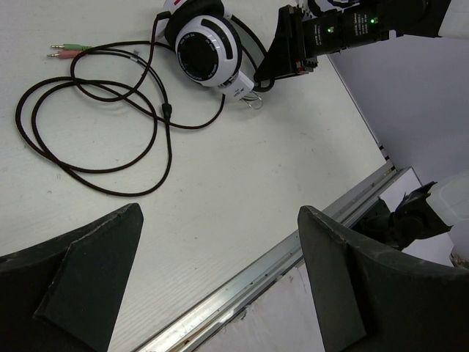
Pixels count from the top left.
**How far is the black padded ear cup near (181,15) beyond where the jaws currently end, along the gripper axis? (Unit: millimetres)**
334

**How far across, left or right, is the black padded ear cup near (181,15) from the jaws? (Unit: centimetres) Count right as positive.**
-6.2

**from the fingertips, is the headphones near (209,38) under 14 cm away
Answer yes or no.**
No

